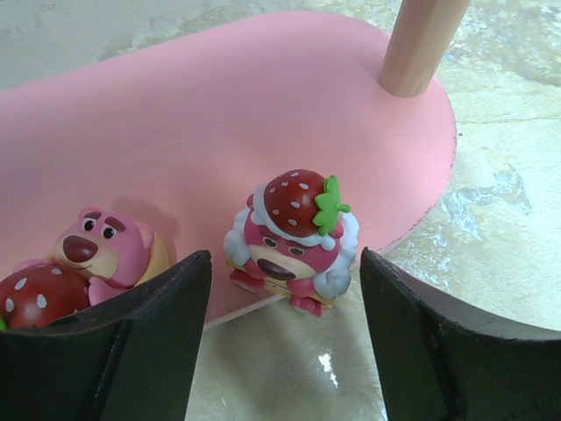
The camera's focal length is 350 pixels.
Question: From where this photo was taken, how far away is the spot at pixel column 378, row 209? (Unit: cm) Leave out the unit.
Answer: 17.6

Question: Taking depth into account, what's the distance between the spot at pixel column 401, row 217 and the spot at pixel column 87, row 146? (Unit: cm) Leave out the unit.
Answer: 17.6

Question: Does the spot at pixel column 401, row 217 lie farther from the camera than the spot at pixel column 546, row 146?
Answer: No

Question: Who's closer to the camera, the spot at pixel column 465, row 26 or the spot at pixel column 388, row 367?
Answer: spot at pixel column 388, row 367

